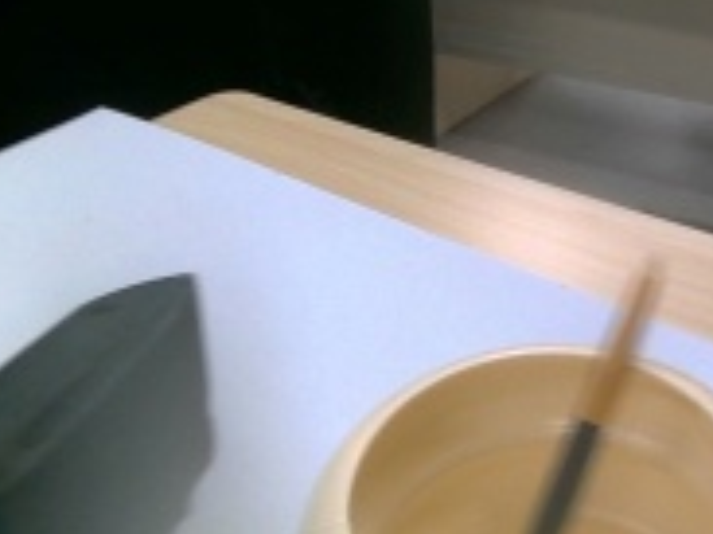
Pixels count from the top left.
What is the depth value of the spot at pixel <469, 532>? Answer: around 22 centimetres
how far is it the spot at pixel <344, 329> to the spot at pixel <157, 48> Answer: around 117 centimetres
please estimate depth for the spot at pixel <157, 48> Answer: around 145 centimetres
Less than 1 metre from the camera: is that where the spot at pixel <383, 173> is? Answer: yes
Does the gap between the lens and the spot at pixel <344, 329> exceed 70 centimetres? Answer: no
